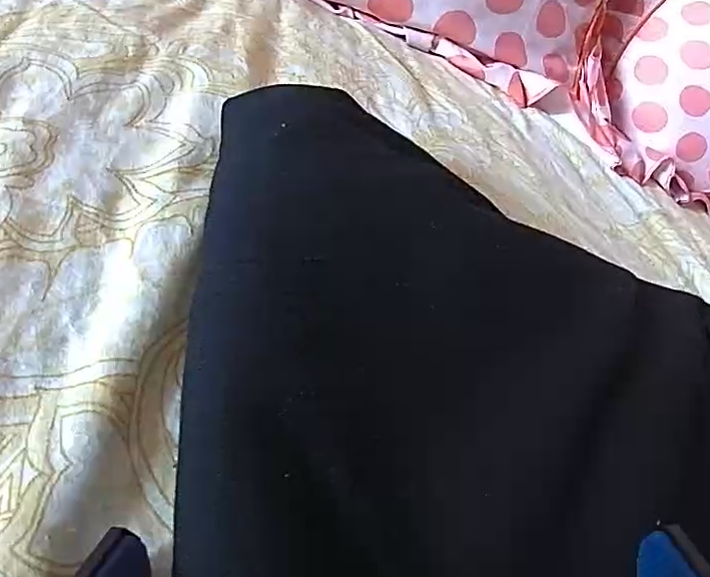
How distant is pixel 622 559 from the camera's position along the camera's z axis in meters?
0.136

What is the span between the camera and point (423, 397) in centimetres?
14.2

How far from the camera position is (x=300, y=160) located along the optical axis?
17.1 cm

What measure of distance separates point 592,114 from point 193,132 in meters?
0.299

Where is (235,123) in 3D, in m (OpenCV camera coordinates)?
(-0.038, -0.053, 0.188)

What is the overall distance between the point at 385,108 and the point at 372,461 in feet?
0.663

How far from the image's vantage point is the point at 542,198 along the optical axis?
1.003 feet

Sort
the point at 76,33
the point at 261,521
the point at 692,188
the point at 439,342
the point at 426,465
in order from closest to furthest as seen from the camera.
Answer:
the point at 261,521 → the point at 426,465 → the point at 439,342 → the point at 76,33 → the point at 692,188

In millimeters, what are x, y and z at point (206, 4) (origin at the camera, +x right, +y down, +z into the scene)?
(-76, -145, 282)

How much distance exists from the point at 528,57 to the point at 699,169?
189mm

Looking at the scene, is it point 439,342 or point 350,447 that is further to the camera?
point 439,342

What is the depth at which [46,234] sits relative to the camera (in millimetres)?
151

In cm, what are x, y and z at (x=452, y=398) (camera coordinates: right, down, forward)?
(2.4, 2.6, 14.6)

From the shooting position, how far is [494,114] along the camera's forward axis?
34.8cm

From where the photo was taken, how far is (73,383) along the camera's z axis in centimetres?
12.6

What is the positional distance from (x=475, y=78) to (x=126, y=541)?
1.178ft

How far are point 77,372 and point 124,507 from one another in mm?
33

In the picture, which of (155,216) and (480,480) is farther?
(155,216)

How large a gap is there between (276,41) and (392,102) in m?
0.065

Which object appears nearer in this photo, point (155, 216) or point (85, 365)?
point (85, 365)

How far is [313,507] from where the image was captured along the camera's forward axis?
115 millimetres

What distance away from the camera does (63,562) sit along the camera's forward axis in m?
0.099

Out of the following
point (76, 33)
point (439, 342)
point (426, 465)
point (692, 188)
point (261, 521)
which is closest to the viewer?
point (261, 521)
